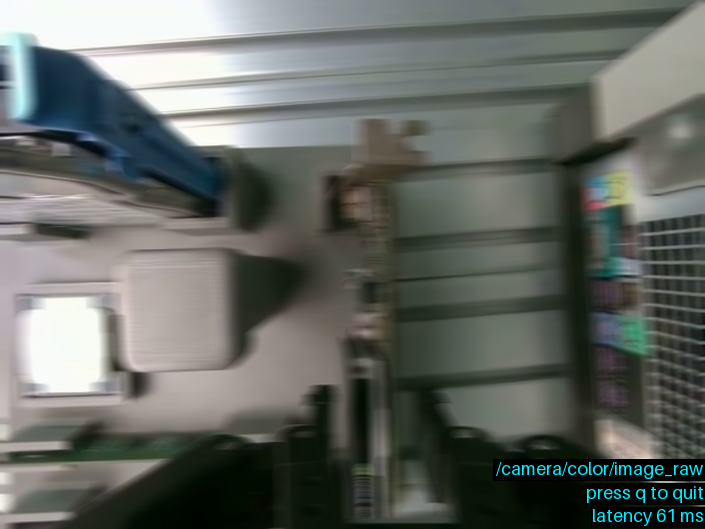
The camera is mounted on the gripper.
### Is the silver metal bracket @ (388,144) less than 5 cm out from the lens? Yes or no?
no

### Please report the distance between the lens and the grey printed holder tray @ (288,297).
~24.0 cm

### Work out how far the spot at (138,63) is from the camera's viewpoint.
~24.4 cm

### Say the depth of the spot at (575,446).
~10.0 cm

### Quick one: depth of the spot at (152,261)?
~10.0 cm

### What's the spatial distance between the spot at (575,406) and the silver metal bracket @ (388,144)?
~19.1 cm

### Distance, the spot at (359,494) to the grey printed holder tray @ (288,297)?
~10.9 cm

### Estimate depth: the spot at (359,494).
~16.7 cm

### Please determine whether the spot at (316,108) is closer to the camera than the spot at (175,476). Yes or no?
no

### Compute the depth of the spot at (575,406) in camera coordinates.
~23.2 cm

